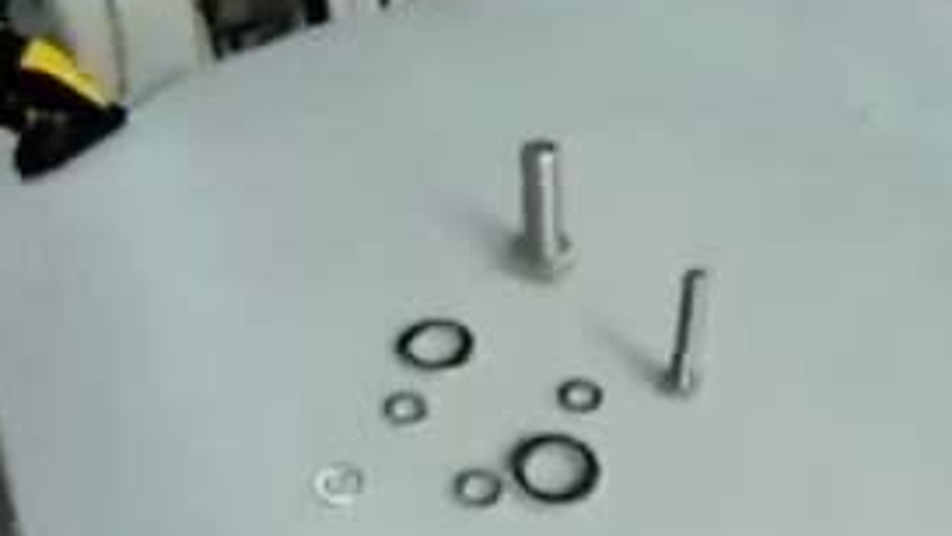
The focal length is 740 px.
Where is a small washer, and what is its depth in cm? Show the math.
Pixel: (547, 446)
Endpoints: (512, 469), (600, 469)
Apparent size = 600 − 512 = 88 px
Actual size ≈ 3.4 cm
Depth = focal length × actual size ÷ apparent size = 740 × 3.4 ÷ 88 = 28.6 cm
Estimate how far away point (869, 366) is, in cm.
28.5
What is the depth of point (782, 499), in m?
0.244
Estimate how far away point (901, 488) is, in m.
0.235
